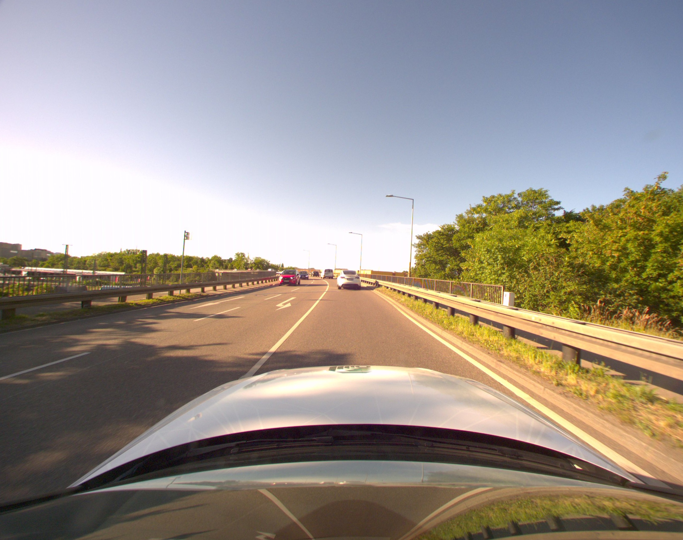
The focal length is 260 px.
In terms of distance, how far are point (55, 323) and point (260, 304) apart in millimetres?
6288

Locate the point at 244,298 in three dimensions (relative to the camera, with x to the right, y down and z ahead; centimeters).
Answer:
(-571, 164, 1435)

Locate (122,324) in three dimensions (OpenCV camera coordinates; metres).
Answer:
(-6.31, 1.57, 7.22)

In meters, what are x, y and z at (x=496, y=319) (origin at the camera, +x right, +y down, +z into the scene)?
(2.86, 0.95, 4.86)

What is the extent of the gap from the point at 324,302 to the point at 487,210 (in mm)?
18488

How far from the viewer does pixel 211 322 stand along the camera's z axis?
761 centimetres

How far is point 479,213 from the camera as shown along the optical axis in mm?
23573

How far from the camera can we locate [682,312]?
28.4 ft

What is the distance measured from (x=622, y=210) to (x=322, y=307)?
13657mm

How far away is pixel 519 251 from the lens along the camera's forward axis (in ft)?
33.5

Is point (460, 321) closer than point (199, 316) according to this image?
Yes

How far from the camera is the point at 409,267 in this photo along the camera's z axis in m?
24.3

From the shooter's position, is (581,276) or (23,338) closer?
(23,338)

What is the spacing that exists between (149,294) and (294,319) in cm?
828

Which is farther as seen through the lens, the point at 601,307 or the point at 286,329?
the point at 601,307

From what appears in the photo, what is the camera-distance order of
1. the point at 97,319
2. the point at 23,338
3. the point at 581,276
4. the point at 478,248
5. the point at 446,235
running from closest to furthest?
the point at 23,338 < the point at 97,319 < the point at 581,276 < the point at 478,248 < the point at 446,235

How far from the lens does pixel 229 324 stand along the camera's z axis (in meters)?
7.31

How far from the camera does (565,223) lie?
19.7 m

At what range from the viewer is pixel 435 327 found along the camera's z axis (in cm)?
654

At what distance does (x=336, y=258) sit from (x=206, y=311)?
198 feet

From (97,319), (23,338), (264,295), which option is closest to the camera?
(23,338)

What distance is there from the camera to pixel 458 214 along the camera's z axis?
21.7m

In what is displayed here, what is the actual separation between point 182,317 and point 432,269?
2007cm
